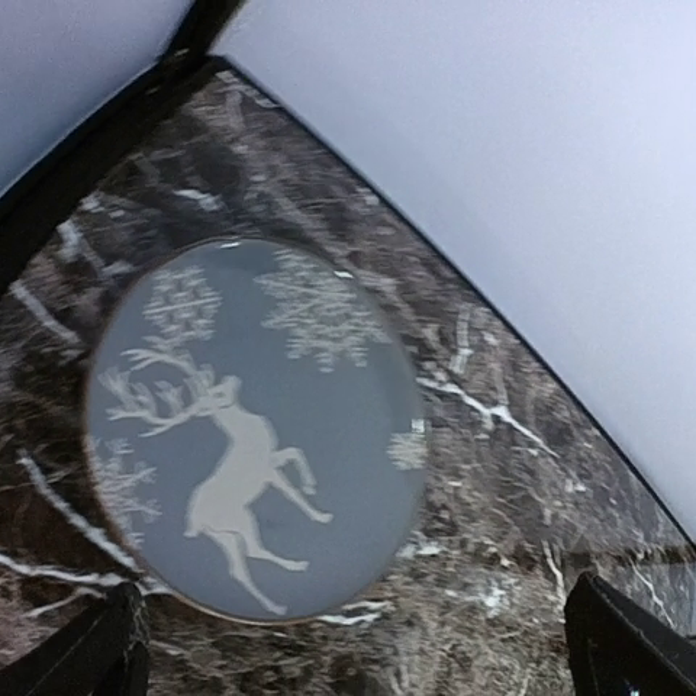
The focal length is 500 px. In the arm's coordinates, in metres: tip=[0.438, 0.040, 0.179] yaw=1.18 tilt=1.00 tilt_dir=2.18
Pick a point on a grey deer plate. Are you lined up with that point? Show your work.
Grey deer plate: at (251, 428)
Going straight down, the gripper lands at: (148, 562)
Gap right in the image ~ 0.054 m
Gap up in the image ~ 0.072 m
Image right, in the arm's axes = (cos(yaw), sin(yaw)) = (cos(1.18), sin(1.18)) = (0.381, 0.925)
Image up, in the arm's axes = (-sin(yaw), cos(yaw)) = (-0.925, 0.381)
Move = gap right * image right + gap up * image up = 0.054 * (0.381, 0.925) + 0.072 * (-0.925, 0.381) = (-0.046, 0.077) m
Target = tip + move = (0.438, 0.040) + (-0.046, 0.077) = (0.392, 0.117) m
Distance to move = sqrt((-0.046)**2 + 0.077**2) = 0.090 m
Lined up (within 0.02 m)? 0.090 >= 0.02, so no
